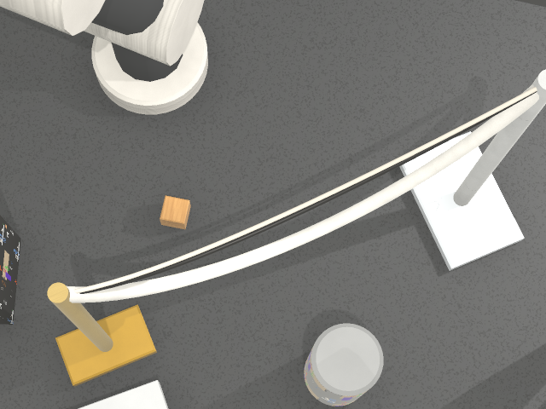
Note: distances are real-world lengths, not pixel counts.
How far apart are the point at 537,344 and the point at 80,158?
52.0cm

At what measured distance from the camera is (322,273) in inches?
42.09

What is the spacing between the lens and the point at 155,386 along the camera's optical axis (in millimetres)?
1002

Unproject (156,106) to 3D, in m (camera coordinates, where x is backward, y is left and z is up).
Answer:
(-1.087, 0.124, 0.104)

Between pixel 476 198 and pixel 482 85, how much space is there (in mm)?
137

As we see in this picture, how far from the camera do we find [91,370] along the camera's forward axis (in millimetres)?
1020

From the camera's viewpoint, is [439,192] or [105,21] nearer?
[105,21]

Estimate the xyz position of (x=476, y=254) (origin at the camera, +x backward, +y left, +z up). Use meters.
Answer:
(-1.064, -0.212, -0.052)

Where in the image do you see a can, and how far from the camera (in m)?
[343,365], 0.922 m

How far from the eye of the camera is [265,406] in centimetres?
103.0

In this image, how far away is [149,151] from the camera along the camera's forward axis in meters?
1.100

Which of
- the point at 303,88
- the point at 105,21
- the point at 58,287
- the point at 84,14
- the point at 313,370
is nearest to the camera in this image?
the point at 84,14

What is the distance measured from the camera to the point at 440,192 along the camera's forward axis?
3.548 ft

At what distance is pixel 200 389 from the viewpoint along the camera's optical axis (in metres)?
1.033

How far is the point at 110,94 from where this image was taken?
109.1 cm

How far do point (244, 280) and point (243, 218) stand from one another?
2.65 inches

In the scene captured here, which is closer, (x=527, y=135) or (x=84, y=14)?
(x=84, y=14)

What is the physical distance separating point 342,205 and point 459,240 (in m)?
0.128
